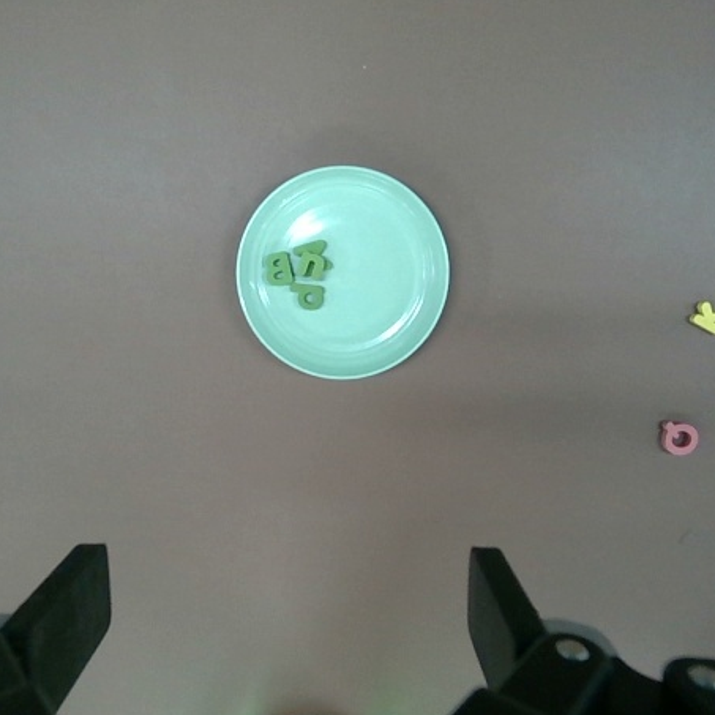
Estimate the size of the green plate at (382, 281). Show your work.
Real size ≈ 19.8 cm
Opposite edges: (343, 166), (343, 378)
Size in pixels = 378 - 166 = 212 px
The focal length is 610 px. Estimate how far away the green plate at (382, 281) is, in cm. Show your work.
Depth = focal length × real size / size in pixels = 610 × 19.8 / 212 = 57.0 cm
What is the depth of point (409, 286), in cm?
59.3
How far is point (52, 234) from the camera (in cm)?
60.6
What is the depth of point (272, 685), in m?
0.685
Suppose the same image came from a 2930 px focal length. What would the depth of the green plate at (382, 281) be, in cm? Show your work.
Depth = focal length × real size / size in pixels = 2930 × 19.8 / 212 = 273.7 cm
